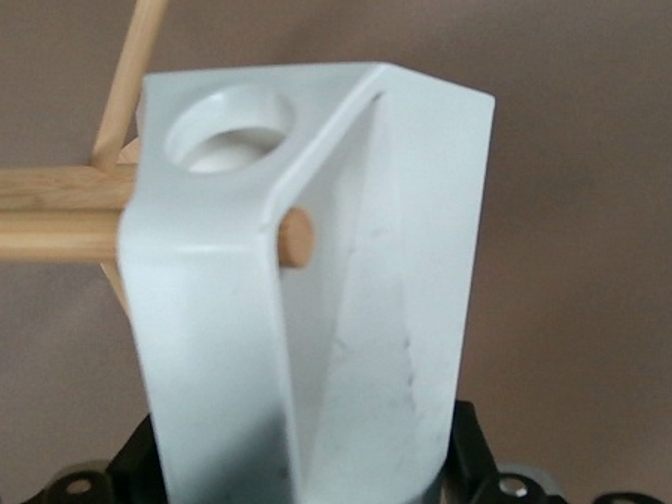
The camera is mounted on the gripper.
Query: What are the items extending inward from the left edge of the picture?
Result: Wooden rods
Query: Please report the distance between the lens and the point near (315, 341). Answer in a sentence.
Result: The point near (315, 341) lies at roughly 116 millimetres from the camera.
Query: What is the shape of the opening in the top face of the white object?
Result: The opening is round.
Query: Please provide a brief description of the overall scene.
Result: A large white object with an opening in its top and a recessed side dominates the view. Pale wooden rods extend in from the left, and black mechanical parts are visible along the bottom edge. The background is a plain brownish surface.
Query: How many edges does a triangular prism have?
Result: Nine edges
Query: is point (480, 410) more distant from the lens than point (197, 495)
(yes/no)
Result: yes
